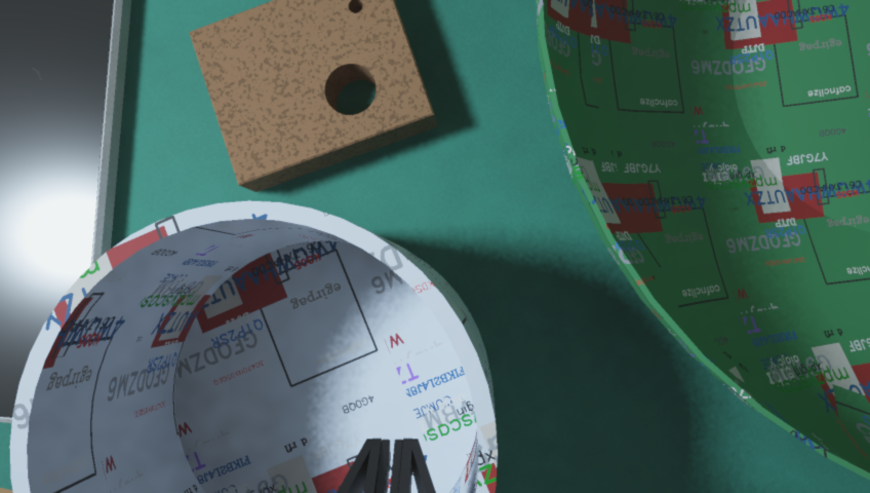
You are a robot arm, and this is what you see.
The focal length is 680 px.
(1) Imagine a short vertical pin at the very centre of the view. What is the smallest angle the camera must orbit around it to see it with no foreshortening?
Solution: ~85°
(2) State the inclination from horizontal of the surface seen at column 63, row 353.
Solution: ~90°
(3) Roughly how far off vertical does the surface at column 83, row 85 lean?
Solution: ~90°
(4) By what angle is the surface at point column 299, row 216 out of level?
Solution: ~0°
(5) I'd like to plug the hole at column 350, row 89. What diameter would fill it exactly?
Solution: ~15 mm
